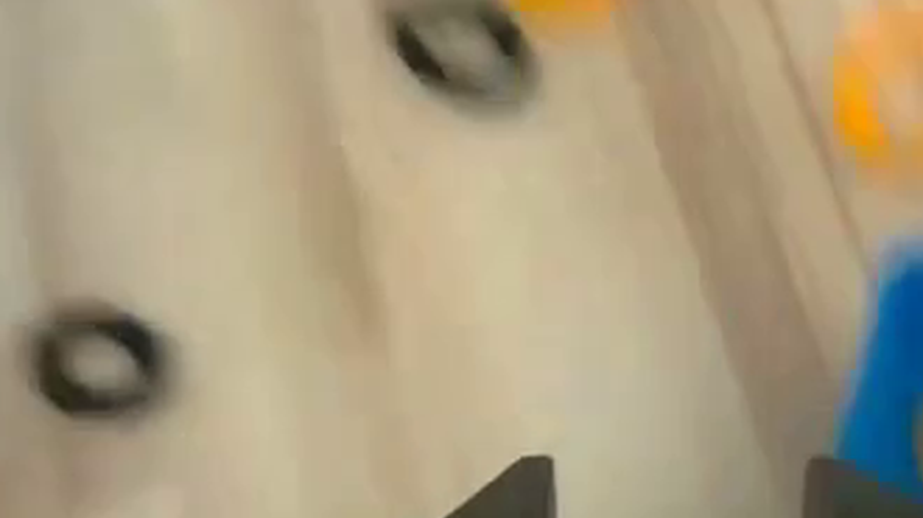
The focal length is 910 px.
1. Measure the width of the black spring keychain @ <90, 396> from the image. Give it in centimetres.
Looks like 4.3 centimetres.
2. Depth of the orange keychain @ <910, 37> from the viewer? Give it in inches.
It's 11.7 inches away.
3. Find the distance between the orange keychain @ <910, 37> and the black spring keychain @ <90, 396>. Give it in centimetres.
Just about 32.3 centimetres.
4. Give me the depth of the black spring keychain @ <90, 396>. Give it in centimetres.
About 34.3 centimetres from the camera.
